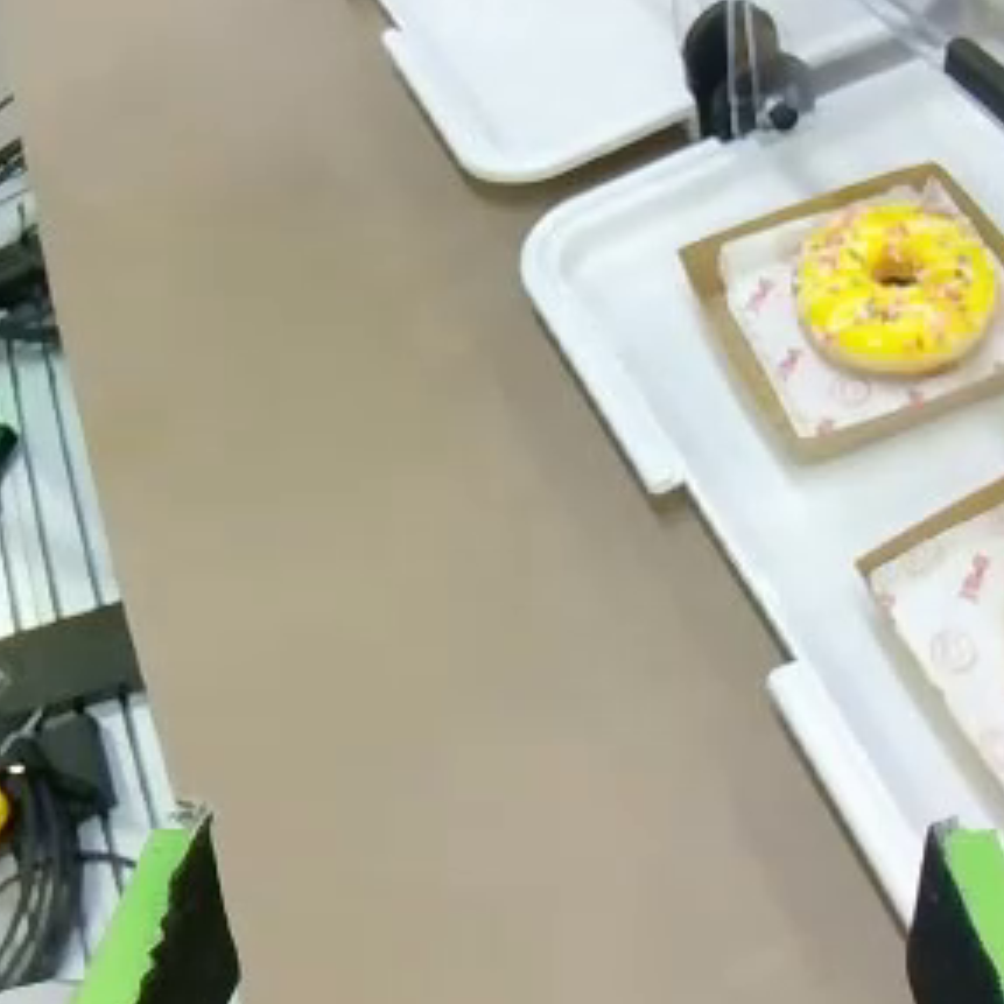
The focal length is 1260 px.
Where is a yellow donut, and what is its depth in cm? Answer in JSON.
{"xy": [897, 281], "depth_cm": 57.5}
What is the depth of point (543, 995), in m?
0.446
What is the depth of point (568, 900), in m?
0.465
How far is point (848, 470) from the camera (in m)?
0.534
